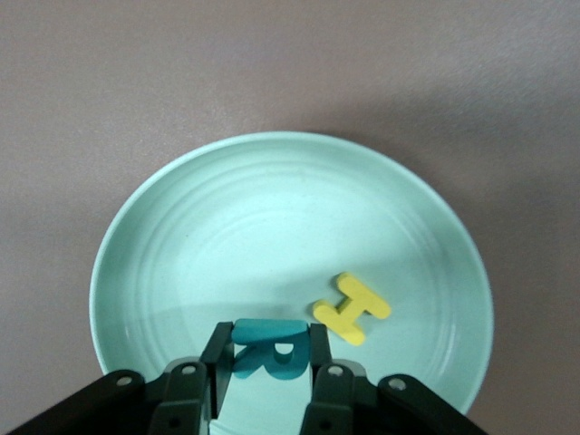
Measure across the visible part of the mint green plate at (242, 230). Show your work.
Real size ≈ 18.1 cm
Edges: (102, 243), (487, 283)
Apparent size = √((487 - 102)² + (283 - 243)²) = 387 px
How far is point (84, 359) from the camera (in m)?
0.22
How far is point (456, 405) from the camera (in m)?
0.18
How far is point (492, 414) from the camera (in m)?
0.21
